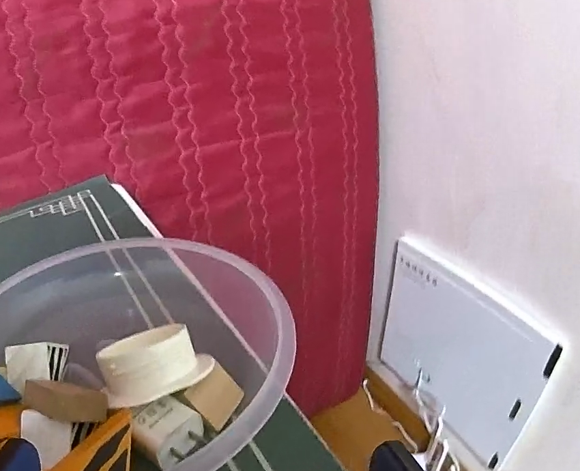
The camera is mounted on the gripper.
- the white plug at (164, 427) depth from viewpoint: 170 mm
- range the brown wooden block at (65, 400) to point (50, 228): 325 mm
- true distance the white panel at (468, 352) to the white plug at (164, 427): 701 mm
